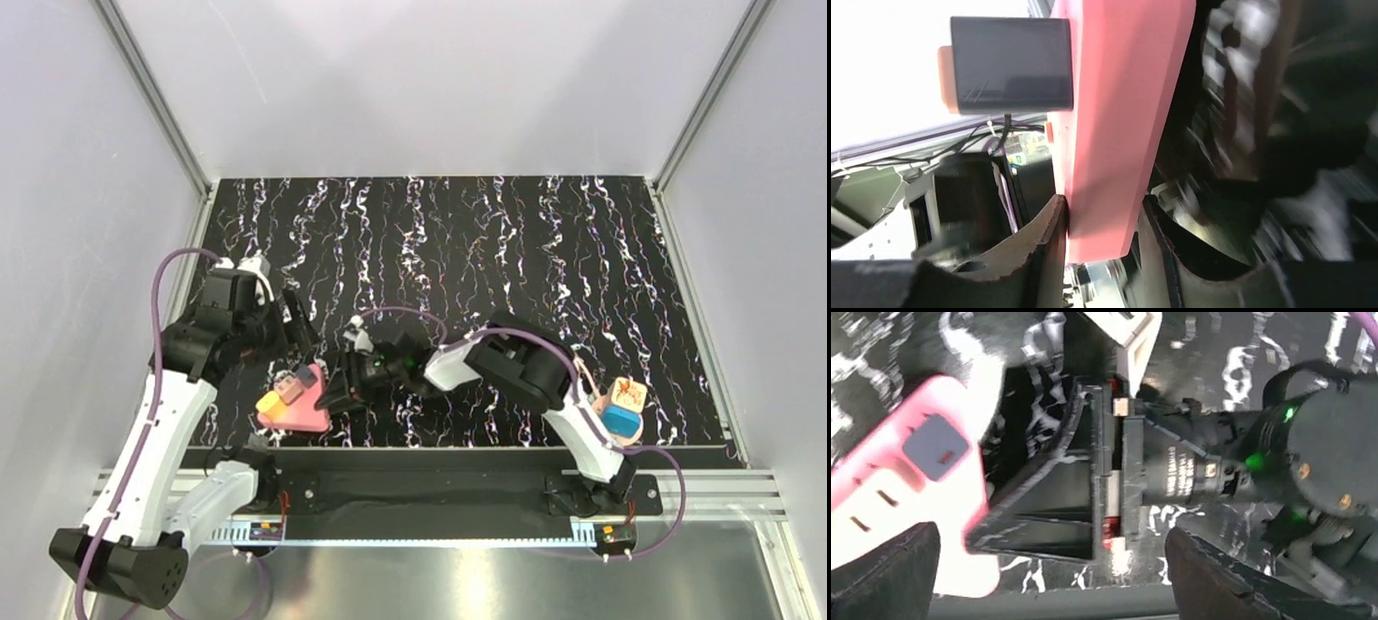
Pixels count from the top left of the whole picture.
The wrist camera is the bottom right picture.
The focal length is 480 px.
Question: In which direction and by how much should the end effector translate sideways to align with the socket seen at (881,494) in cm? Positive means left.
Answer: +9.4

Question: so is the plug seen at (1134,321) left of the tool tip or what
Answer: no

Question: Along the approach direction, how far is the plug seen at (1134,321) past the fingertips in cm?
Answer: 14.3

